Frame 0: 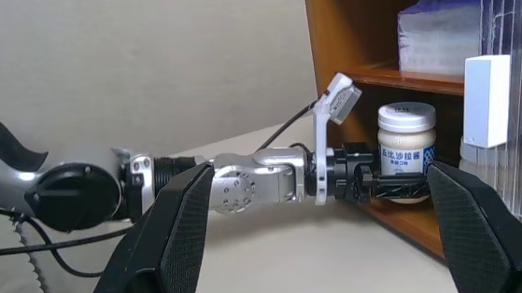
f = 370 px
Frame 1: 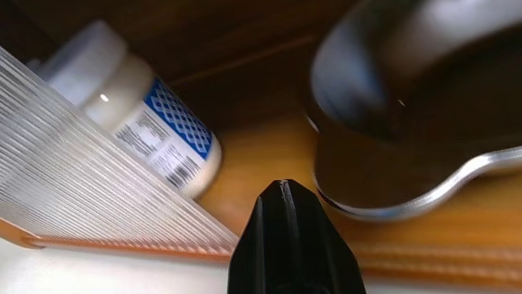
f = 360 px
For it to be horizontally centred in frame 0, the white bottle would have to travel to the left.
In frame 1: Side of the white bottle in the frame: left.
